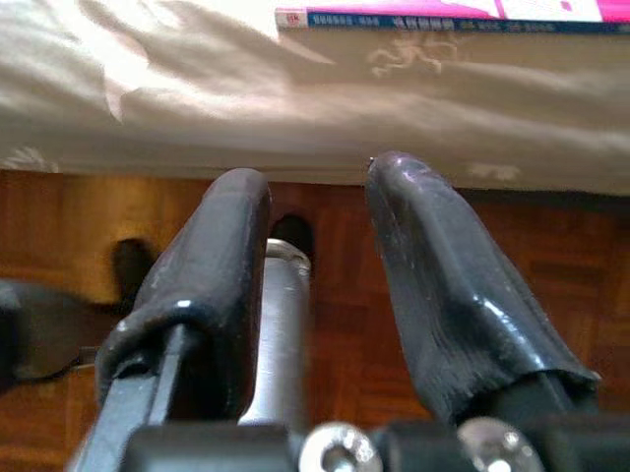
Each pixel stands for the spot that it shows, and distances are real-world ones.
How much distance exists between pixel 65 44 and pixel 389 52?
185 millimetres

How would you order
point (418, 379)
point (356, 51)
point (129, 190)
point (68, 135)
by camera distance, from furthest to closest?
point (129, 190)
point (68, 135)
point (356, 51)
point (418, 379)

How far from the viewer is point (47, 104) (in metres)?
0.250

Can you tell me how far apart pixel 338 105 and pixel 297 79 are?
0.027 m

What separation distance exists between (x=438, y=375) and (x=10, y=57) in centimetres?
29.0

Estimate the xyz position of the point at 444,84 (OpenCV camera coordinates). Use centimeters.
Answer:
(7.1, -8.1, 21.2)

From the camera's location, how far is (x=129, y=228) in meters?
0.713

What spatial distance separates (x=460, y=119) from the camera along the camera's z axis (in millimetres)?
228

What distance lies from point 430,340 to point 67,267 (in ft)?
2.679

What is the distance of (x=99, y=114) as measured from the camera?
25.0 cm

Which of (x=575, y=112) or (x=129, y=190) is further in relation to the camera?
(x=129, y=190)

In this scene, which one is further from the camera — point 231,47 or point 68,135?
point 68,135

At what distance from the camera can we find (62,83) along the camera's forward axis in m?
0.238

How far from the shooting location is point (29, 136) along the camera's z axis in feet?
0.931

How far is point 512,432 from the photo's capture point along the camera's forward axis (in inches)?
2.14

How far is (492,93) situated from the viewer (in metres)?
0.213

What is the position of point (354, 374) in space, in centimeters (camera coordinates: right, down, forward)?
(7.7, 26.1, 72.3)

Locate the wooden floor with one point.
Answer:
(552,285)
